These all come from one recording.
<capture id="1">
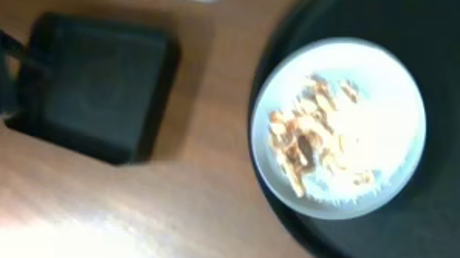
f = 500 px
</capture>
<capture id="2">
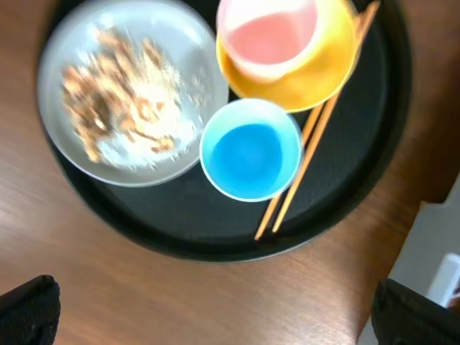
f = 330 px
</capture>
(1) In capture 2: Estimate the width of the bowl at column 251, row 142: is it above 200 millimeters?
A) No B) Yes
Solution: A
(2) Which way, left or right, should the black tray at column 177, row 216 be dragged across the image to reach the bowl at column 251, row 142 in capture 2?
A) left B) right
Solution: B
